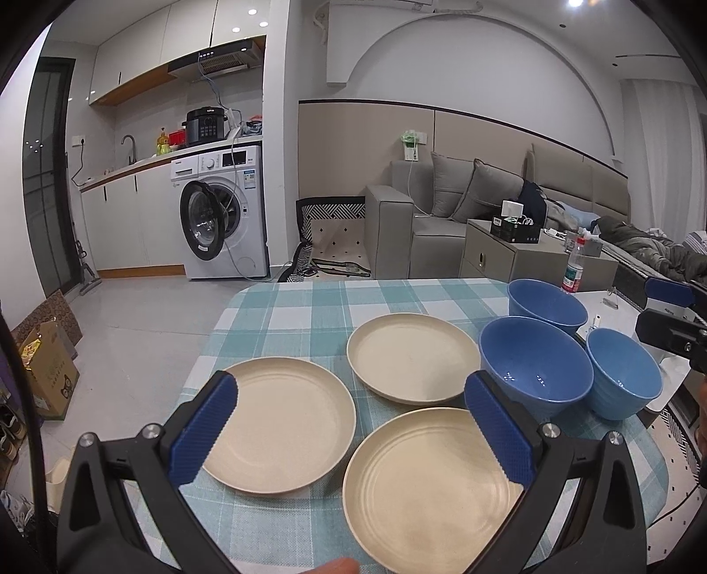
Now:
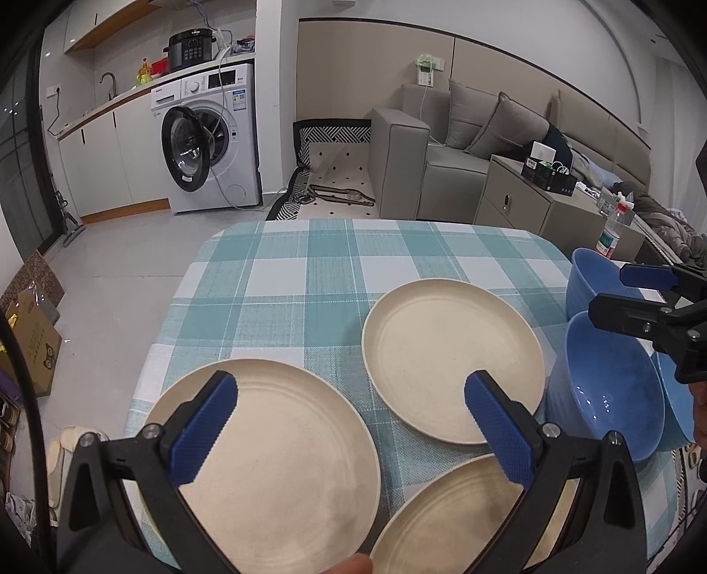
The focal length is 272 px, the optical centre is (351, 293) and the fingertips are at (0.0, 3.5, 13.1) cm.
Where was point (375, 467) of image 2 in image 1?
[353, 424]
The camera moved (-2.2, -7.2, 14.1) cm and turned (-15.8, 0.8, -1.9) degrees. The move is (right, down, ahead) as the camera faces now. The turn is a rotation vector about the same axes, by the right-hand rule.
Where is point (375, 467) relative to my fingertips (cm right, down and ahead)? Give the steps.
Match in image 1: (353, 424)
Lens distortion: too large to triangulate
Depth ≈ 16.1 cm
Right of the camera ≈ 1.7 cm
Down from the camera ≈ 12.1 cm
Offset = (right, down, depth) − fingertips = (1.7, 12.1, 16.1) − (0.0, 3.5, 13.1) = (1.7, 8.6, 3.0) cm
Between the fingers? no
